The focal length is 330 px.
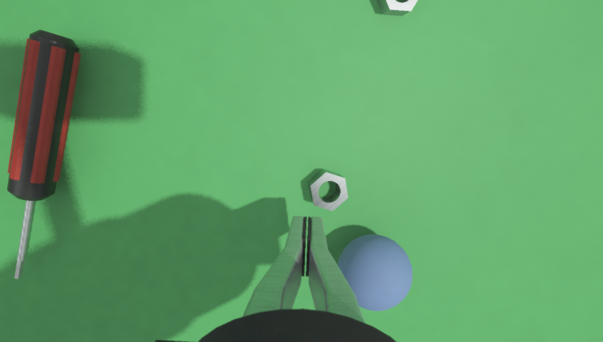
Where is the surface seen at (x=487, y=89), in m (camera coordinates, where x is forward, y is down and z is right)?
(0.191, -0.047, 0.107)

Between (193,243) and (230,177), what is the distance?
1.69 inches

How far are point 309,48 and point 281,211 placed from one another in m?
0.089

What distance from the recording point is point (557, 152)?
0.677 feet

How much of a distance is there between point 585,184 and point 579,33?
0.093 metres

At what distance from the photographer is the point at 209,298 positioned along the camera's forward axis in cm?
19.3

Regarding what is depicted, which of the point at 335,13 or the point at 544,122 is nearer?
the point at 335,13

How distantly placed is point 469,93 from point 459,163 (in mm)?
40

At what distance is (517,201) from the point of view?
0.210 metres

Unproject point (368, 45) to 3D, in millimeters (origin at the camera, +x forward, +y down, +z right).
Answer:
(177, -66, 36)

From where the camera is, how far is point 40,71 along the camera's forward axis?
0.463 ft

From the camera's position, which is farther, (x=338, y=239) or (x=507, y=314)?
(x=507, y=314)

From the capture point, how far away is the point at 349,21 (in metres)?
0.173

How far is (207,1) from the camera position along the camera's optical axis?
0.161 meters

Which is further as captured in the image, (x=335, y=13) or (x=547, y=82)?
(x=547, y=82)

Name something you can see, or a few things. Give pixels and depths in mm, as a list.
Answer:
- ball (376, 271): 163 mm
- nut (331, 199): 185 mm
- screwdriver (41, 123): 145 mm

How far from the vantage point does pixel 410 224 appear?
0.202 metres

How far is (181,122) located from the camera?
0.561ft
